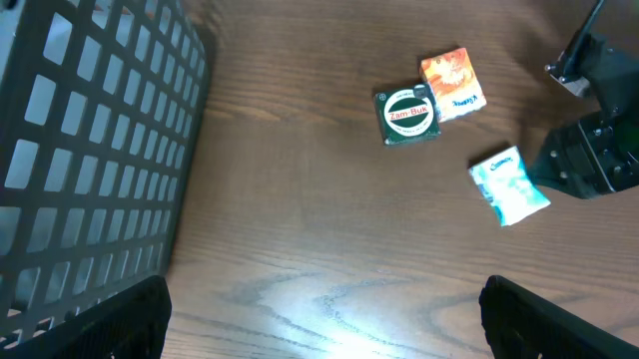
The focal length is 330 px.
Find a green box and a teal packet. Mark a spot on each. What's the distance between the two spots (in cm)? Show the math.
Green box: at (404, 105), depth ≈ 37.3 cm
Teal packet: at (513, 195), depth ≈ 35.7 cm
Difference across the image ≈ 15.7 cm
Depth difference = 37.3 − 35.7 = 1.6 cm
Distance = √(difference across the image² + depth difference²) = √(15.7² + 1.6²) = 15.8 cm
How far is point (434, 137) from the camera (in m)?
0.389
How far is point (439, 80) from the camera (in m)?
0.372
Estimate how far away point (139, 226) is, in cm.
29.3
